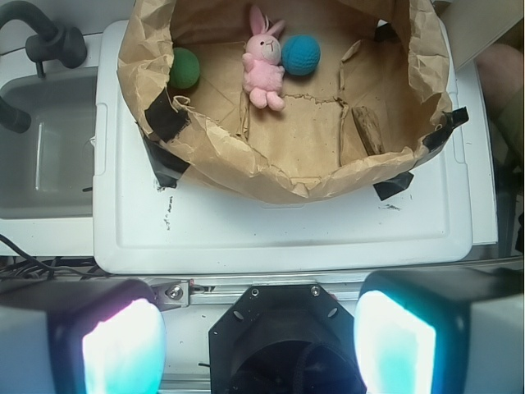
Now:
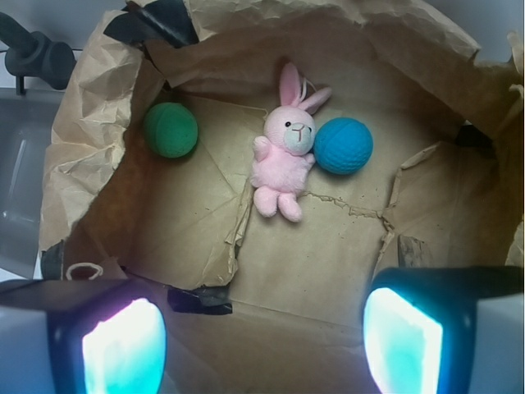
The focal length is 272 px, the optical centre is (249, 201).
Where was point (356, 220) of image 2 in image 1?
[321, 106]
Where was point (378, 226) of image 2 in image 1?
[337, 107]
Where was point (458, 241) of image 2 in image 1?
[391, 104]
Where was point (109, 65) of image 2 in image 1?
[158, 5]
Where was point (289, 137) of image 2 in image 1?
[265, 50]
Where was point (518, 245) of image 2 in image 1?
[411, 65]
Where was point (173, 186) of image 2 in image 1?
hidden
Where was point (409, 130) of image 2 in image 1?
[343, 40]
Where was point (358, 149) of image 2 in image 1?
[311, 51]
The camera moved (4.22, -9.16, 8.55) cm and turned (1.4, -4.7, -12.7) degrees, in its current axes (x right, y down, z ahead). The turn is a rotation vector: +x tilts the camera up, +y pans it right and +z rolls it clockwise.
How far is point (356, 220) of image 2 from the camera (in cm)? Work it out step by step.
In image 1: (321, 106)
Lens distortion: small
With the camera's turn undone = (321, 106) rotated by (-1.4, 4.7, 12.7) degrees = (364, 132)
Shift in y = 132 - 220 = -88 px
Pixels from centre = 132 - 201 = -69 px
Depth = (focal length × move down - pixels from centre × move ahead) / shift = (272 × (-9.16) - (-69) × 8.55) / (-88) = (-2491.52 - (-589.95)) / (-88) = -1901.57 / (-88) = 21.6 cm
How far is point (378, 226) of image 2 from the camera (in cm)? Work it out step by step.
In image 1: (337, 107)
Lens distortion: small
With the camera's turn undone = (337, 107) rotated by (-1.4, 4.7, 12.7) degrees = (380, 136)
Shift in y = 136 - 226 = -90 px
Pixels from centre = 136 - 201 = -65 px
Depth = (focal length × move down - pixels from centre × move ahead) / shift = (272 × (-9.16) - (-65) × 8.55) / (-90) = (-2491.52 - (-555.75)) / (-90) = -1935.77 / (-90) = 21.5 cm
